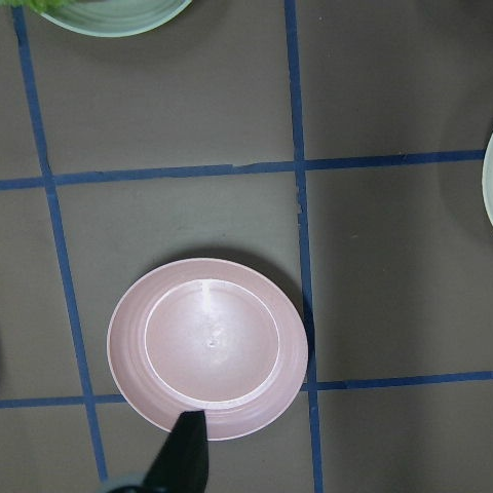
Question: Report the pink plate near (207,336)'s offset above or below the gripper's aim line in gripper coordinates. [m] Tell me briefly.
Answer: Shift 0.059 metres down.

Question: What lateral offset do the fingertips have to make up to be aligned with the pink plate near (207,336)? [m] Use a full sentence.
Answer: The left/right displacement of the pink plate relative to the tool tip is 0.113 metres to the left.

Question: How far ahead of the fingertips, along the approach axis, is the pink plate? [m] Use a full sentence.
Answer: Counting only the direction the gripper points, the pink plate is ahead of the jaw tips by 0.294 metres.

